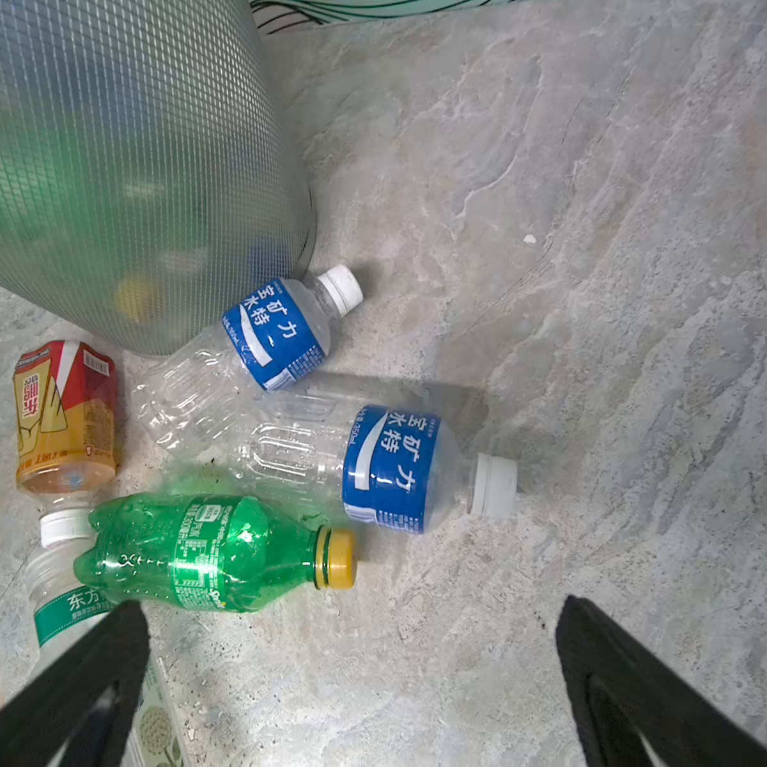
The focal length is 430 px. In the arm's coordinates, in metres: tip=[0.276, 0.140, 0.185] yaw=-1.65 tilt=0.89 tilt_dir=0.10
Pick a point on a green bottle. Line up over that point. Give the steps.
Green bottle: at (199, 552)
Where the gripper would land: (411, 590)
Gap right in the picture ~ -0.107 m
Gap up in the picture ~ 0.020 m
Picture right, in the arm's axes = (cos(yaw), sin(yaw)) = (cos(-1.65), sin(-1.65)) = (-0.079, -0.997)
Picture up, in the arm's axes = (-sin(yaw), cos(yaw)) = (0.997, -0.079)
Move = gap right * picture right + gap up * picture up = -0.107 * (-0.079, -0.997) + 0.020 * (0.997, -0.079) = (0.028, 0.105) m
Target = tip + move = (0.276, 0.140) + (0.028, 0.105) = (0.304, 0.245) m
Distance to move = sqrt(0.028**2 + 0.105**2) = 0.109 m
Lined up before moving (within 0.02 m)? 0.109 >= 0.02, so no
